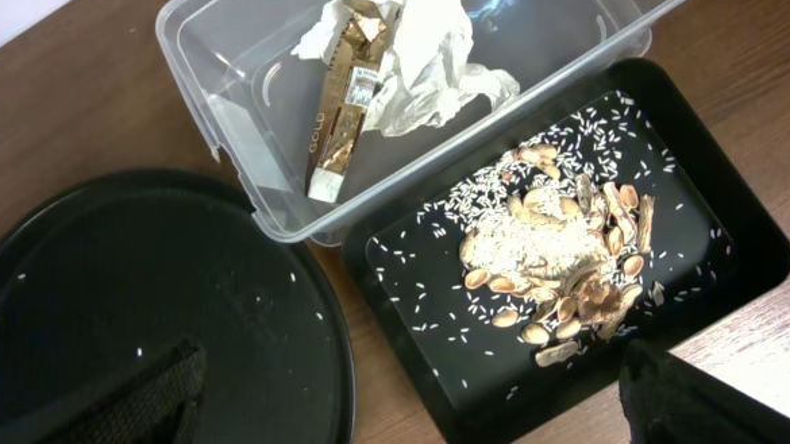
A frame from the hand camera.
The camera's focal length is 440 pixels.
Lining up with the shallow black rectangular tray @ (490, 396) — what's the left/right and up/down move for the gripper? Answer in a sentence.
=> The move is 61 millimetres to the right and 207 millimetres down.
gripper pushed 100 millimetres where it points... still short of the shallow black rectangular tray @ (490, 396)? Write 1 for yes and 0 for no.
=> 1
